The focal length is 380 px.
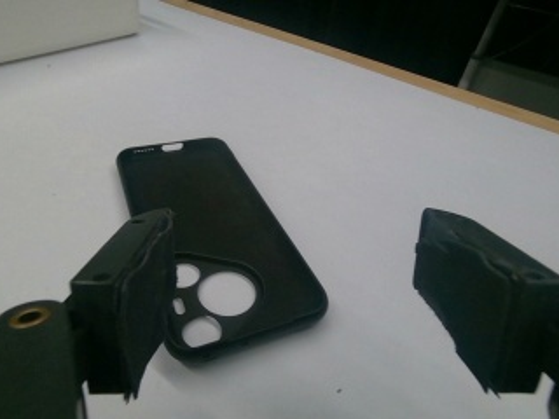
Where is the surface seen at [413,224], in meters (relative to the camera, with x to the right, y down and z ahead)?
(0.086, 0.010, 0.250)

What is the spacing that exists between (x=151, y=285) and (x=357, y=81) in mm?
398

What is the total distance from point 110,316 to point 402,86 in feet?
1.407

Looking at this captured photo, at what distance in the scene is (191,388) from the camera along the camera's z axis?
15.3cm

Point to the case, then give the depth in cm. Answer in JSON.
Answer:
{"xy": [215, 238], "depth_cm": 21.5}

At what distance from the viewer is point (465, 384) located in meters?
0.170

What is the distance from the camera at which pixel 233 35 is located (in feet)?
1.603

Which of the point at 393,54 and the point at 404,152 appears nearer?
the point at 404,152

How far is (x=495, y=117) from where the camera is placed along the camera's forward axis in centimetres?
39.3

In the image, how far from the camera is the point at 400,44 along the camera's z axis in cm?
171.7

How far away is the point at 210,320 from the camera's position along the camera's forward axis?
6.96 inches

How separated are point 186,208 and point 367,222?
0.114 meters

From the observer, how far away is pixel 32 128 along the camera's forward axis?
27.7 centimetres

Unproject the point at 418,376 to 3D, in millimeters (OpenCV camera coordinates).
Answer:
(61, 74, 171)

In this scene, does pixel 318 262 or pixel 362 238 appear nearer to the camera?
pixel 318 262

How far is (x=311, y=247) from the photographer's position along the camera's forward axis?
222mm

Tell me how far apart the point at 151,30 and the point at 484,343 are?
0.510 m
